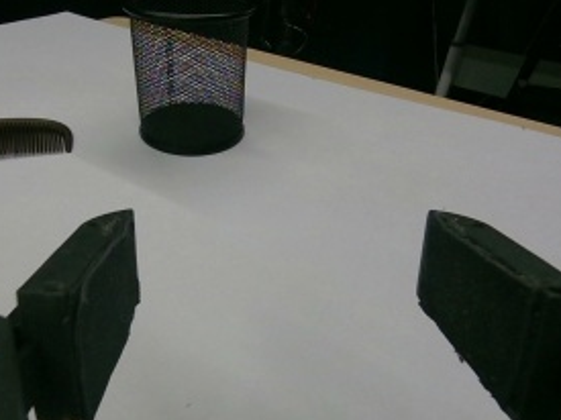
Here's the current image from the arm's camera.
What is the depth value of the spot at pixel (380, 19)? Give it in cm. About 179.0 cm from the camera.
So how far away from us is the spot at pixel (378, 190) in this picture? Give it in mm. 306 mm or so.
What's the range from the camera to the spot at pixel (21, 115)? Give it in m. 0.348 m.
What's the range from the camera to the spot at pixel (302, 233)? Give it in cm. 26.1 cm or so.
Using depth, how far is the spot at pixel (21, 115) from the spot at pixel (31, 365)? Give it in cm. Just about 35.1 cm.
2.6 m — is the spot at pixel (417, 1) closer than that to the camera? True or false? true
